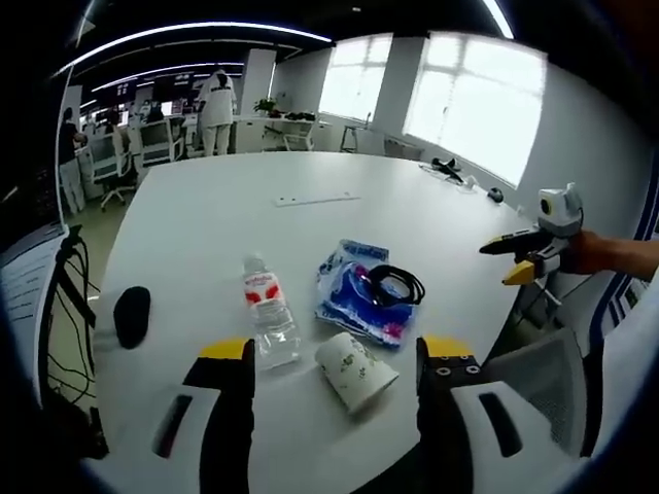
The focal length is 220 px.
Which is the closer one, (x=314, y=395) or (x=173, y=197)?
(x=314, y=395)

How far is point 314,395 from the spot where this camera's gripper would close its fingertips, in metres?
0.15

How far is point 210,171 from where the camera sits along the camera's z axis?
691 mm

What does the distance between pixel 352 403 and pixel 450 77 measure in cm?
320.4

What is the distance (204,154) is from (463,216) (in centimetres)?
279.0

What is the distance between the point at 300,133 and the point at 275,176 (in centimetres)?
293.8

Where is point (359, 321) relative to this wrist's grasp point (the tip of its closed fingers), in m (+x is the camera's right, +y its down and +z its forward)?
(0.035, 0.055, 0.162)

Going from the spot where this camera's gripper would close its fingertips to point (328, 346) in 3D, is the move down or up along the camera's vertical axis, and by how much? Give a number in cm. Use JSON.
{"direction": "down", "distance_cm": 5.8}

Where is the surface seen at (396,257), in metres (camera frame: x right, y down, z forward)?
(0.132, 0.027, 0.464)

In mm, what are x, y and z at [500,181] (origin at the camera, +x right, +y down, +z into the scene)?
(1810, -701, 1810)

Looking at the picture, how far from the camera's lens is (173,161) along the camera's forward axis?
182.7 centimetres

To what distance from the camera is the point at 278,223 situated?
48.0 cm

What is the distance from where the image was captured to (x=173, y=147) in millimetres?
1782

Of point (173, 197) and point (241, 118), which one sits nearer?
point (173, 197)

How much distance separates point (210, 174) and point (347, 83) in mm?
3928

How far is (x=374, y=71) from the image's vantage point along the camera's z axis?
277.8 cm

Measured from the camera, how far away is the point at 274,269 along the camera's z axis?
0.36m

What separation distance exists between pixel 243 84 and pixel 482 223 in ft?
19.09

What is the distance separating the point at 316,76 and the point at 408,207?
4921 mm

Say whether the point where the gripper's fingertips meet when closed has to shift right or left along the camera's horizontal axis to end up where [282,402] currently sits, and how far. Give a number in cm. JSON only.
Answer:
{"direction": "left", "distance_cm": 5.8}

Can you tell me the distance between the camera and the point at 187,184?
22.56 inches

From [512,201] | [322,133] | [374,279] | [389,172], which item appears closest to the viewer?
[374,279]

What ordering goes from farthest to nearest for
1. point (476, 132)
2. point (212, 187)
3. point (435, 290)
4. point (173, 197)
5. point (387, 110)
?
point (387, 110)
point (476, 132)
point (212, 187)
point (173, 197)
point (435, 290)

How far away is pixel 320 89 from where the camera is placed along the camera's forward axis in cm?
388.3

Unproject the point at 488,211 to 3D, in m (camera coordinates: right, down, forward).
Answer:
(0.863, -0.192, 1.004)

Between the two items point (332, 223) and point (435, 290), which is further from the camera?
point (332, 223)

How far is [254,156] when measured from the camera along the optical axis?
2.978 ft
